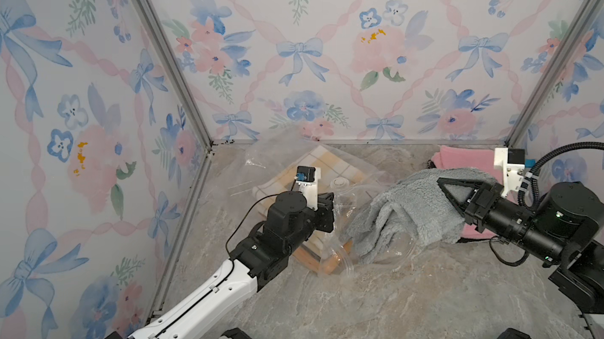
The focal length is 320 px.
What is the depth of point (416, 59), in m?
1.017
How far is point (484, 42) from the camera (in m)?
0.970
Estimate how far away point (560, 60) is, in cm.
96.8
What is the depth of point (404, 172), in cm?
115.4
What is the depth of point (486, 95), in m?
1.119
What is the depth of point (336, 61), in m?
1.021
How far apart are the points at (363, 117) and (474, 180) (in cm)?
70.6
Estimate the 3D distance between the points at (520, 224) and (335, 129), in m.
0.851
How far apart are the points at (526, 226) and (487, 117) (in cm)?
82.2
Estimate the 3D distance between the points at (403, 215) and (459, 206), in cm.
9.2
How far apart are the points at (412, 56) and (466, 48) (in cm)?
16.6
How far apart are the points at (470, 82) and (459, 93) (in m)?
0.056
